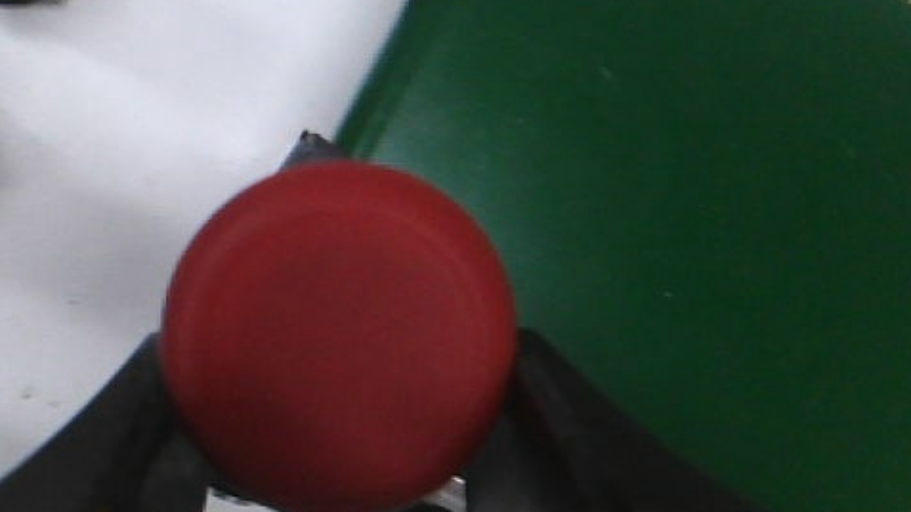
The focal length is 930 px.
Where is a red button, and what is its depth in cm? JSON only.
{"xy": [338, 316], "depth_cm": 10.0}
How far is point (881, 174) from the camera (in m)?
0.229
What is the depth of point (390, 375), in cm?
10.0
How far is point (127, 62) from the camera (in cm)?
27.6
